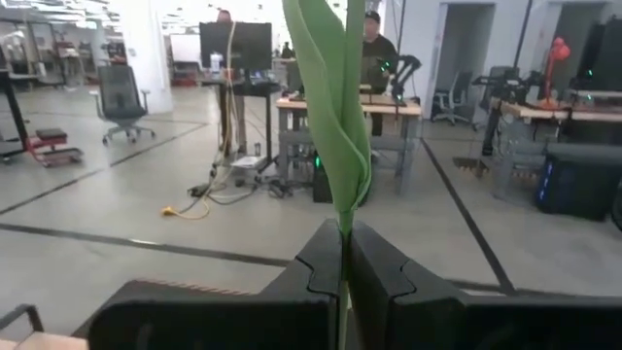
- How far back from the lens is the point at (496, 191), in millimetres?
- 3093 millimetres
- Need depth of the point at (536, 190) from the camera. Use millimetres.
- 2836 millimetres
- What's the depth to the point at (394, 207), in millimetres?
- 2771 millimetres
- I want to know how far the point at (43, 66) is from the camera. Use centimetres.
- 433.0 centimetres
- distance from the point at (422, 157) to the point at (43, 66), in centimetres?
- 530.1 centimetres
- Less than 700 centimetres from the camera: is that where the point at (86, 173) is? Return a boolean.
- True
